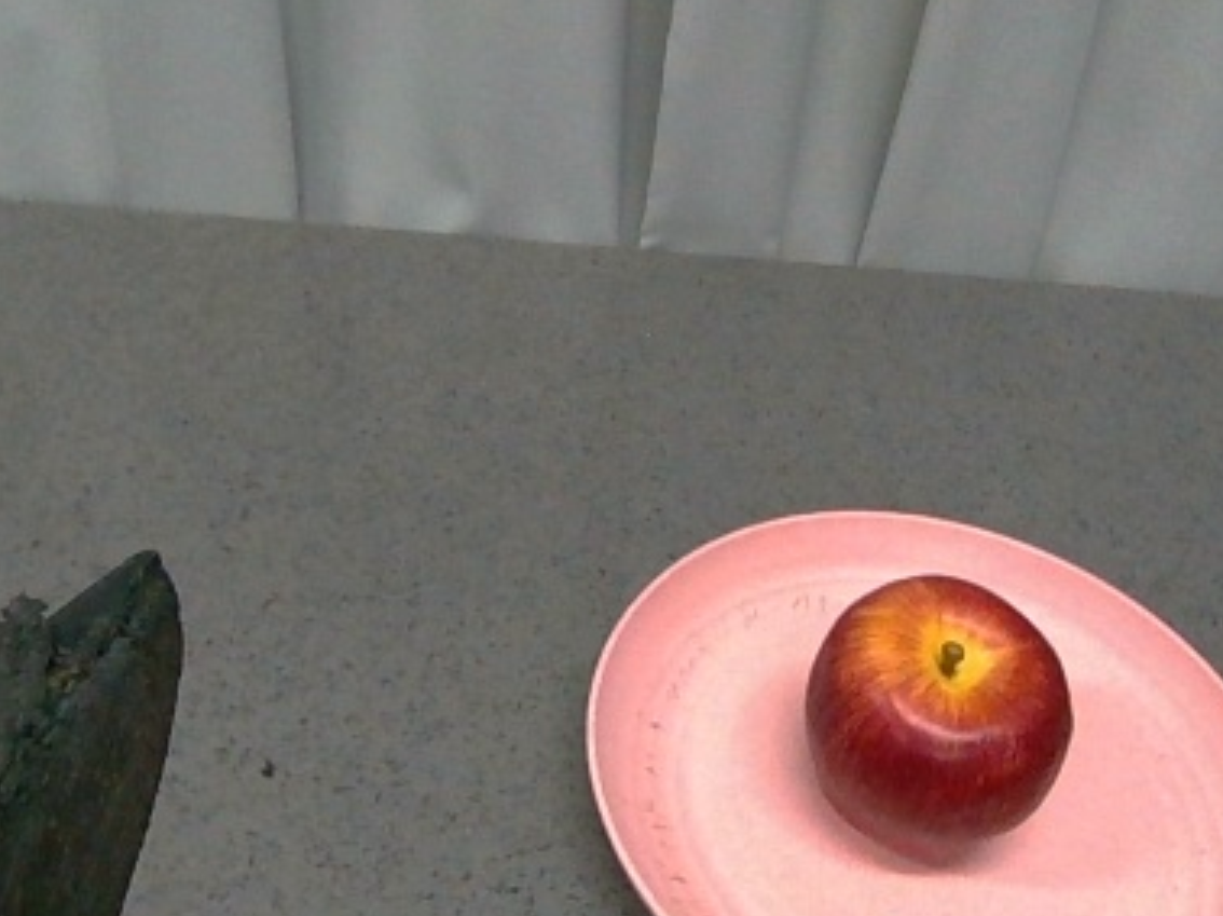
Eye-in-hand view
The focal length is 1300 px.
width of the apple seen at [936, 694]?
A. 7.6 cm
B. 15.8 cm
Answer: A
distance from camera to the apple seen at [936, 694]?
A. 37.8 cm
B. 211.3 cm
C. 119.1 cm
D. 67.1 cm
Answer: A
